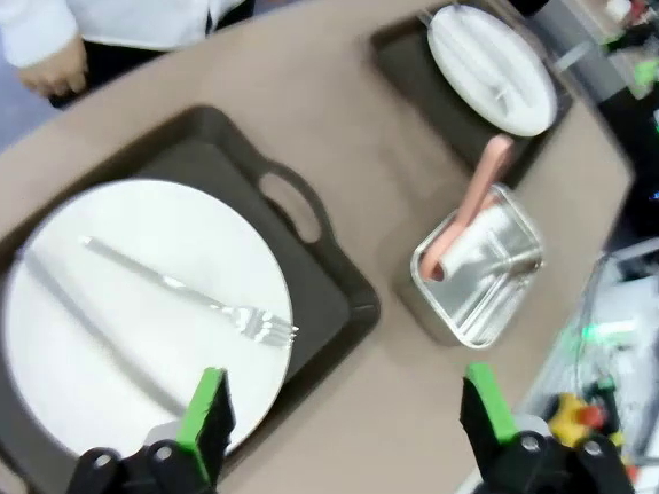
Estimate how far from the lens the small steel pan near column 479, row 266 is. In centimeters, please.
Maybe 49.8 centimeters.
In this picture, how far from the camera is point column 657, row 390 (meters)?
The depth is 0.839 meters.
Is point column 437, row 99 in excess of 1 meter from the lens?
Nope.
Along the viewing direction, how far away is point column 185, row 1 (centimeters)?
Depth: 46.7 centimeters.
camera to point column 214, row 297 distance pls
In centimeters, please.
Maybe 35.8 centimeters.
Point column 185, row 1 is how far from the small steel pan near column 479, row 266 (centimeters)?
Close to 52.0 centimeters.
